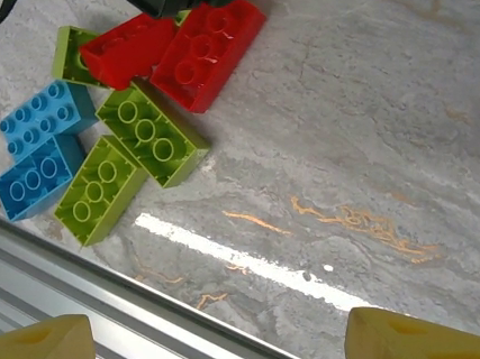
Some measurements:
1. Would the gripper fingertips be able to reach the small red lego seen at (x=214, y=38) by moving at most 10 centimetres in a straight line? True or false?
False.
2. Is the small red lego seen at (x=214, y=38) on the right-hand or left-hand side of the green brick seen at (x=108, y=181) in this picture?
right
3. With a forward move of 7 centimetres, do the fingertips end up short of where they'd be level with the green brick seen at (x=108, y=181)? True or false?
True.
